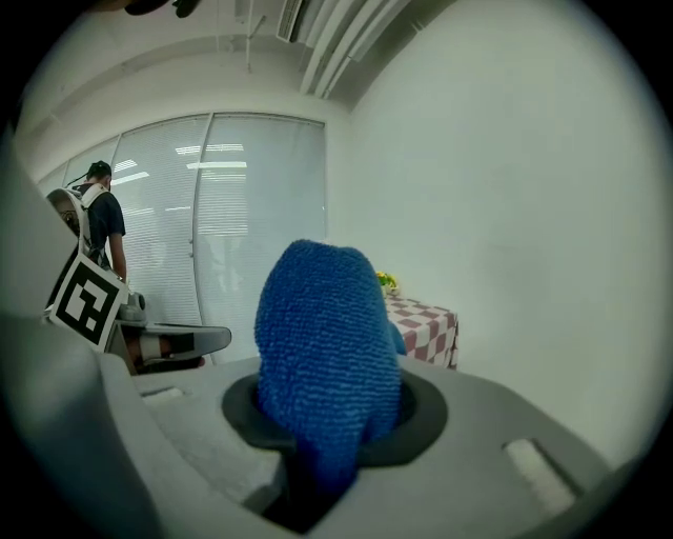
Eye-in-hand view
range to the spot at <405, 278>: 892 millimeters
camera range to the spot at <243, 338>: 1157 millimeters
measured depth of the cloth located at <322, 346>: 61 millimeters
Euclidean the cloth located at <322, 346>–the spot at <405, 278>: 923 millimeters
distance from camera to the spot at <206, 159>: 930 millimeters
